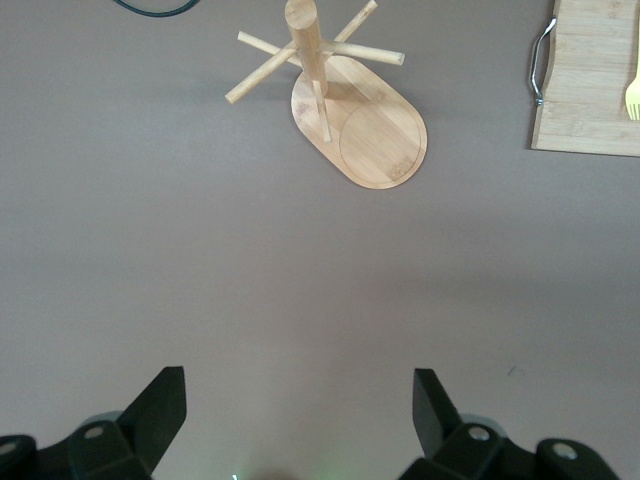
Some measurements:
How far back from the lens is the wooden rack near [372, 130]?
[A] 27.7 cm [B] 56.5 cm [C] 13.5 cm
B
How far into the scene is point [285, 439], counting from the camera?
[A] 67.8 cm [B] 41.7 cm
A
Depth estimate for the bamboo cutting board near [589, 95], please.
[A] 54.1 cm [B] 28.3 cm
A
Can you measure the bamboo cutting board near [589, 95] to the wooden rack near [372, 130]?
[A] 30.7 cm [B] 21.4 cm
A
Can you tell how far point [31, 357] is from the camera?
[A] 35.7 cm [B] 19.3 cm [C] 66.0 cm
C
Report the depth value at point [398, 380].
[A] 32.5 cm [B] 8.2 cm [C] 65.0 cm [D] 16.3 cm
C
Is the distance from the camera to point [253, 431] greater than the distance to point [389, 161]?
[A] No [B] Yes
B
